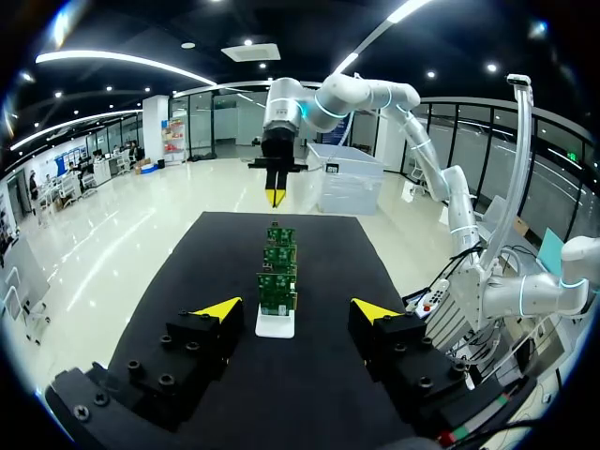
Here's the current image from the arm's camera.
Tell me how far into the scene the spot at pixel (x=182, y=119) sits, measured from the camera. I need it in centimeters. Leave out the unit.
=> 459.4
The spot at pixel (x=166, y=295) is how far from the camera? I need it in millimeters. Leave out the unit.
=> 398
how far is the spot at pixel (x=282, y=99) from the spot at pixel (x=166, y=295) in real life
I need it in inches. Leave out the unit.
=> 22.8
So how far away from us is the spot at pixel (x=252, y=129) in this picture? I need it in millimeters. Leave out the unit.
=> 5027
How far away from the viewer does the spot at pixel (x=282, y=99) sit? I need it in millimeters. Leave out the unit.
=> 418
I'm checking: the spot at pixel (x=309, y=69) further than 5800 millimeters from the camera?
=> No.
